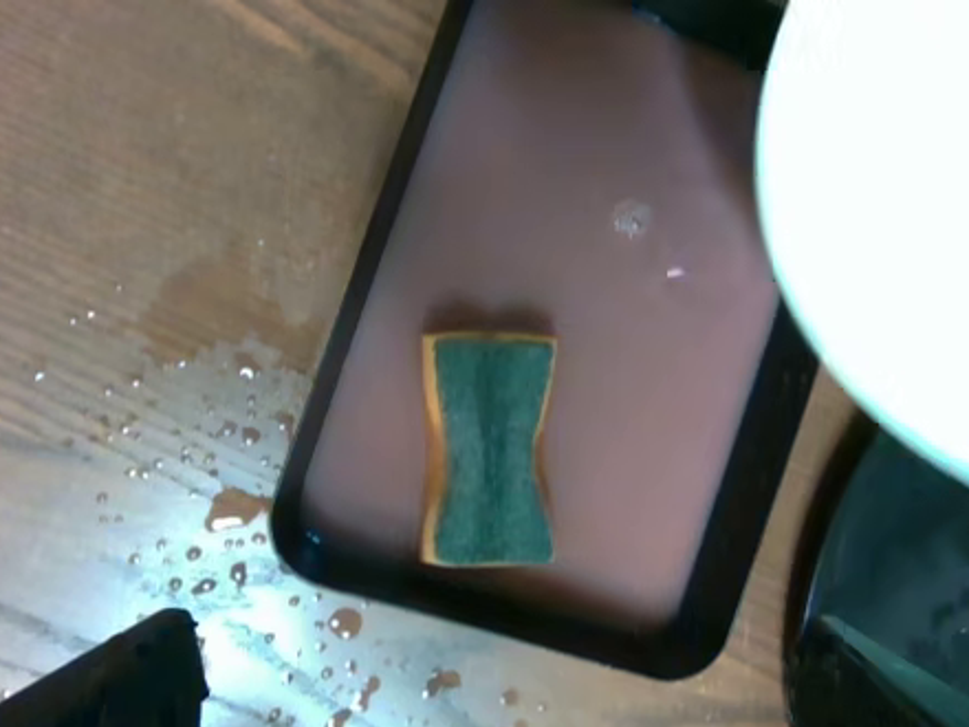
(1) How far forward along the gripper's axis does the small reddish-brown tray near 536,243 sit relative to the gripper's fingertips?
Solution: roughly 23.1 cm
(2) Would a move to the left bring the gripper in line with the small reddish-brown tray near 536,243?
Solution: no
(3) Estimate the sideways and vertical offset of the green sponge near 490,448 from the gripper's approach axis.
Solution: 0.2 cm left, then 6.9 cm down
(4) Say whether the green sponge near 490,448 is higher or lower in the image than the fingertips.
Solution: higher
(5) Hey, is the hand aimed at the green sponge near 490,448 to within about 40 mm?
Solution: no
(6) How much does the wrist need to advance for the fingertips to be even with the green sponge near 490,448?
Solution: roughly 17.2 cm
